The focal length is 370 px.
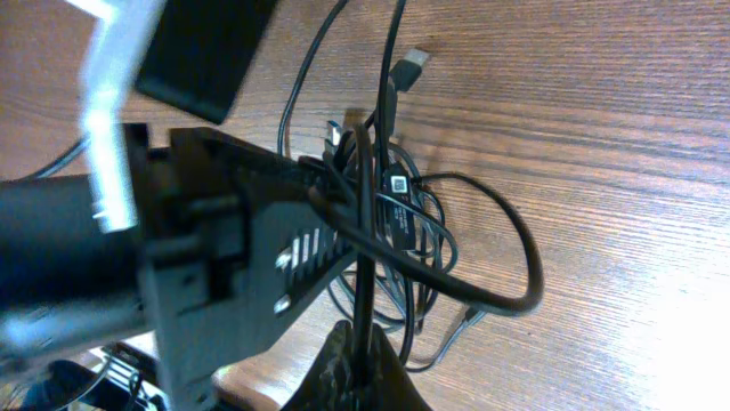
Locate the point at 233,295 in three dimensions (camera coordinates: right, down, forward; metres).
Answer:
(-0.039, 0.027, 0.111)

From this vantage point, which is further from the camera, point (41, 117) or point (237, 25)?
point (41, 117)

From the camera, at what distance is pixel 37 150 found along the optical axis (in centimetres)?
46.0

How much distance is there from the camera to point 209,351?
112mm

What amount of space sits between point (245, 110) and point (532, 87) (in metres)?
0.198

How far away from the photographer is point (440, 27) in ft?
0.653

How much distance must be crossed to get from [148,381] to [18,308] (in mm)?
477

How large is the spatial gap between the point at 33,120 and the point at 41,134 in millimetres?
18

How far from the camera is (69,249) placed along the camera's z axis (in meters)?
0.098

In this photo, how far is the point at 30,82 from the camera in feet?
1.362

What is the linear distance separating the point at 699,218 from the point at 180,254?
0.724 ft

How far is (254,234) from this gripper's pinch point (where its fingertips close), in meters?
0.044

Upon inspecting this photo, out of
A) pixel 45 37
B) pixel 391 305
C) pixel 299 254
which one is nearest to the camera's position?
pixel 299 254

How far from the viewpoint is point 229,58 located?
0.102 m

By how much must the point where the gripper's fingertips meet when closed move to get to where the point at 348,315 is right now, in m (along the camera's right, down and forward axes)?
(-0.011, 0.055, 0.205)

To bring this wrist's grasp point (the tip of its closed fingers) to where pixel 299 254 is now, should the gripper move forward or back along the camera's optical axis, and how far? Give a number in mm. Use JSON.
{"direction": "forward", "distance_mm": 39}

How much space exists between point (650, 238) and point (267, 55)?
25.3cm

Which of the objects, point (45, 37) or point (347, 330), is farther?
point (45, 37)

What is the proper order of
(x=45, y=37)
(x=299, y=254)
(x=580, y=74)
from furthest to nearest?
1. (x=45, y=37)
2. (x=580, y=74)
3. (x=299, y=254)

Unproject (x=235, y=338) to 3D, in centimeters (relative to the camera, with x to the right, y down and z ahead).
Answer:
(-4.1, 4.4, 12.1)

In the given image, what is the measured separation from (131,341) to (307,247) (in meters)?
0.520

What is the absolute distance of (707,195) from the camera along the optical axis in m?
0.169

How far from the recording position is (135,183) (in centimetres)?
10.0

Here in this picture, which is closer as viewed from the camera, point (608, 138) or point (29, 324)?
point (29, 324)

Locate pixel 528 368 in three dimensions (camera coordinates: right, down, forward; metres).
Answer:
(0.109, 0.107, 0.241)

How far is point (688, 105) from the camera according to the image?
162 mm

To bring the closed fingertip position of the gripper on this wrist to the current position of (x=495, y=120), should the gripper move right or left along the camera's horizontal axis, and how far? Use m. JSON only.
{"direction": "right", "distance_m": 0.073}
